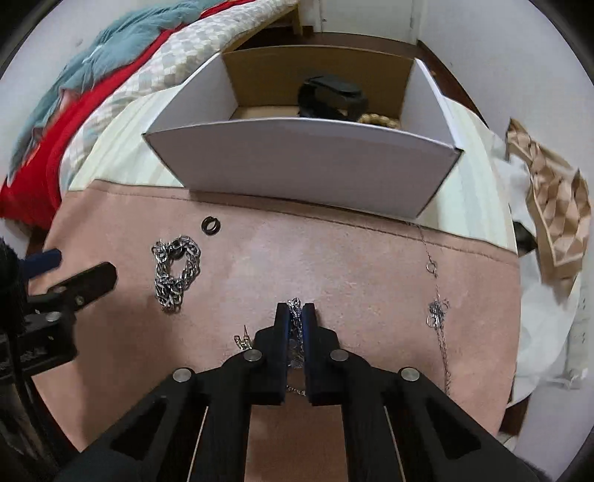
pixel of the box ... [304, 163]
